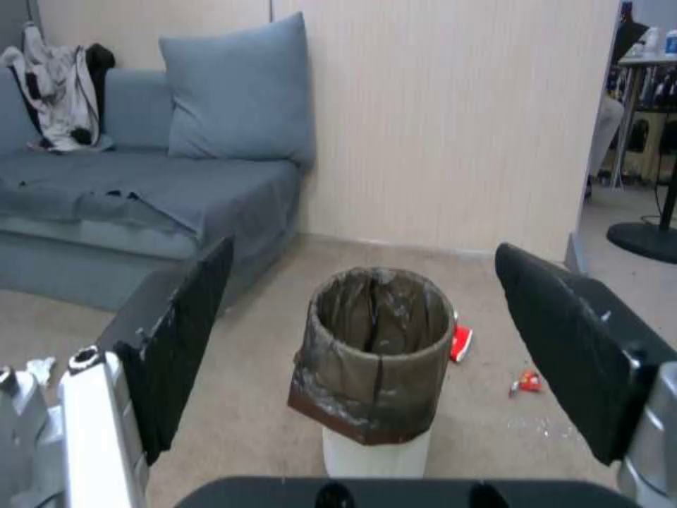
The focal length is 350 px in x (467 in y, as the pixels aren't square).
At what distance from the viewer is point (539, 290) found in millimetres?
99

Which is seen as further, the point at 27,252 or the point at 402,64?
the point at 402,64

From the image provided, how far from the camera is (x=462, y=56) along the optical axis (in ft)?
4.474

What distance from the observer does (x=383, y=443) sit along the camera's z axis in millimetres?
521

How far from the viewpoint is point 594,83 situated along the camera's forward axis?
4.186ft

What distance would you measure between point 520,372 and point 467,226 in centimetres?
69.9

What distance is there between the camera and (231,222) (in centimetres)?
103.2

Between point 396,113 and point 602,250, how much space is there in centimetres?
109.3

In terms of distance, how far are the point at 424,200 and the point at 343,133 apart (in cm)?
43.1

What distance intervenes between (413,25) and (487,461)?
122.3 centimetres

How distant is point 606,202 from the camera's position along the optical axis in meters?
2.292

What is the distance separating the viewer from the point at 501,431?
0.752 meters

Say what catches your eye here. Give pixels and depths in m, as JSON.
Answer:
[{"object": "bin", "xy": [378, 360], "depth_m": 0.480}]

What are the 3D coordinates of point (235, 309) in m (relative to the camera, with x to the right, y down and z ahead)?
(-0.337, 0.134, 1.138)

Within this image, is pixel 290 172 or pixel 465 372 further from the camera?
pixel 290 172

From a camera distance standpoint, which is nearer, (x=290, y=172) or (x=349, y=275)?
(x=349, y=275)

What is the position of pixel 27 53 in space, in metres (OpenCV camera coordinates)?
(-1.549, -0.756, 1.700)

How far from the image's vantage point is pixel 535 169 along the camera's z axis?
55.06 inches
